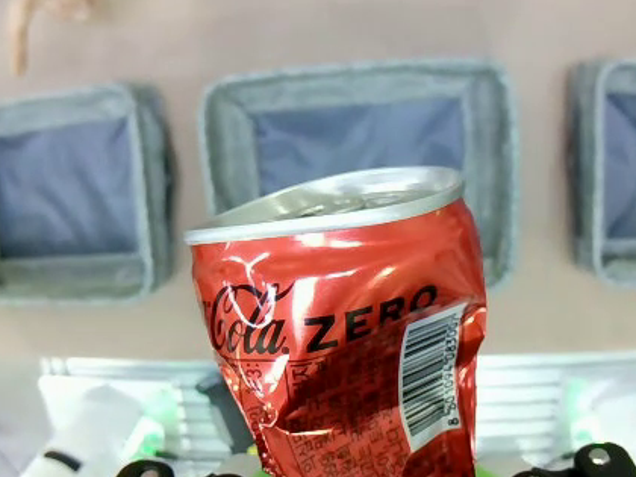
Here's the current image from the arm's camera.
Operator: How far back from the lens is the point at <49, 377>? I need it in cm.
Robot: 83.1cm
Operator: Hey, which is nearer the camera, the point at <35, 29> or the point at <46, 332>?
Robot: The point at <35, 29>
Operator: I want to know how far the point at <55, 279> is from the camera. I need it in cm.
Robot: 61.4cm
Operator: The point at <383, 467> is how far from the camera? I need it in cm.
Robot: 10.4cm
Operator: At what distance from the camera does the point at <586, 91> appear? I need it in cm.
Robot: 47.6cm
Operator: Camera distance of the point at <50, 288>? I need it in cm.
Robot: 59.1cm
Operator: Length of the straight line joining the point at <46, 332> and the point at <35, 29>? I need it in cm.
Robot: 37.8cm
